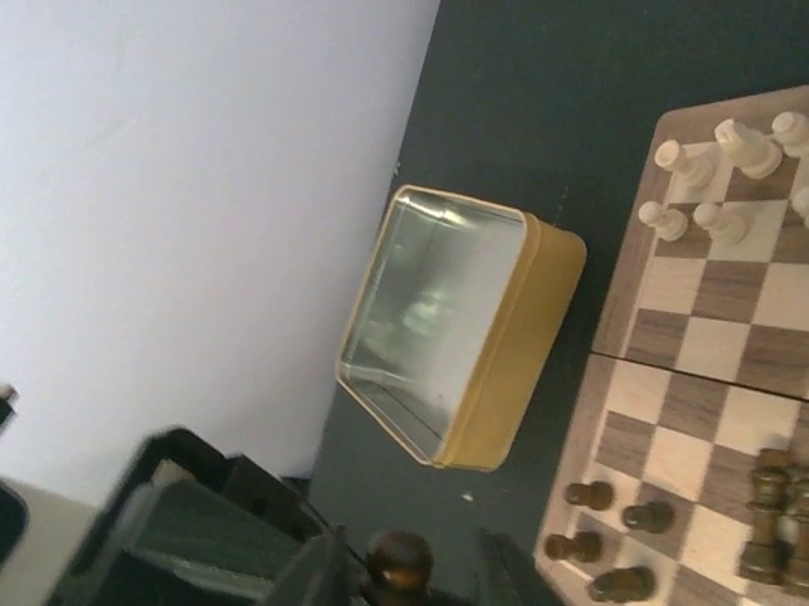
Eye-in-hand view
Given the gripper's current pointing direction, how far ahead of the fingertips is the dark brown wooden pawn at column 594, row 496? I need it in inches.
approximately 6.9 inches
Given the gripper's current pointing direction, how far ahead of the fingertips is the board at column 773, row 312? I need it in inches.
approximately 6.9 inches
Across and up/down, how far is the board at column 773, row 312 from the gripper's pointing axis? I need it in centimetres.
right by 16.6 centimetres, then down by 2.3 centimetres
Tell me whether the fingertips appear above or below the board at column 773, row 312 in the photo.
below
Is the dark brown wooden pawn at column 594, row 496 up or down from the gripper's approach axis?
down
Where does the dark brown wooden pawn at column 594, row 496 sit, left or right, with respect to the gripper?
right
